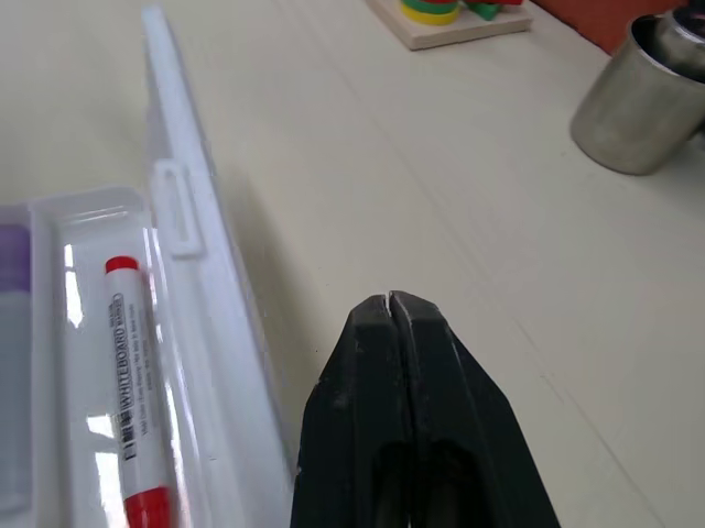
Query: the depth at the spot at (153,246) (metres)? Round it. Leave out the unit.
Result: 0.22
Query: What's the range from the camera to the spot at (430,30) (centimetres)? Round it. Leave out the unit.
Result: 37
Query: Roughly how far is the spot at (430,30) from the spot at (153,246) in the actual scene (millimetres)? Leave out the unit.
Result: 296
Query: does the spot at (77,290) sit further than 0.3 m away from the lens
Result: no
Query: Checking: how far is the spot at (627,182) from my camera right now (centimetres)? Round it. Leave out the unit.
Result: 33
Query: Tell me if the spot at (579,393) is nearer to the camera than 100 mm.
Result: no
